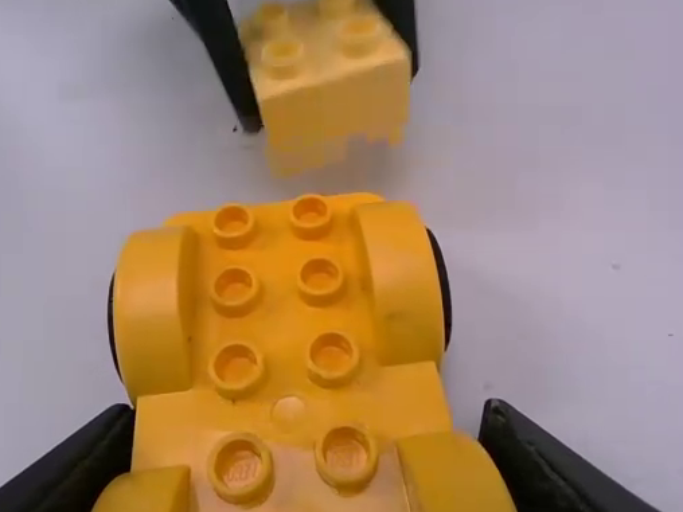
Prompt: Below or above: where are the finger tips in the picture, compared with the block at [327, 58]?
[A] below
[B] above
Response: A

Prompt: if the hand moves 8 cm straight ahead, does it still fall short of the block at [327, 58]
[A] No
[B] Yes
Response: A

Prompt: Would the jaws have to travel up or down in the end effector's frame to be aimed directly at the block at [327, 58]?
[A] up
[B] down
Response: A

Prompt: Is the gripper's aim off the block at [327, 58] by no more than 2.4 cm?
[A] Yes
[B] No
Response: B

